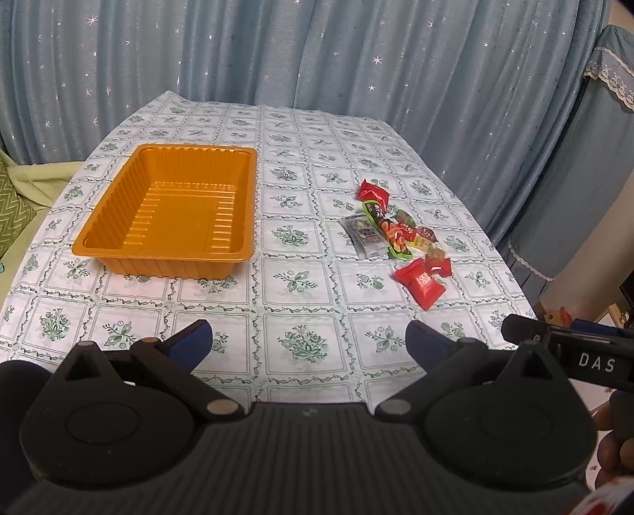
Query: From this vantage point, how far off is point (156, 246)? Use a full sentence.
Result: The camera sees point (156, 246) at a depth of 372 millimetres.
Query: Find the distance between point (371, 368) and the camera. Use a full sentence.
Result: Point (371, 368) appears at a camera distance of 303 millimetres.
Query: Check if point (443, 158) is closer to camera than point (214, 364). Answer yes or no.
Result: no
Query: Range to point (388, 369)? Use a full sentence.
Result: The depth of point (388, 369) is 305 millimetres.
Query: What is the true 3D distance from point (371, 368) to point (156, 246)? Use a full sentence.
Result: The actual distance between point (371, 368) and point (156, 246) is close to 319 millimetres.
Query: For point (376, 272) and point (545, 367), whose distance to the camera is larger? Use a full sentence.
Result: Of point (376, 272) and point (545, 367), the more remote from the camera is point (376, 272).
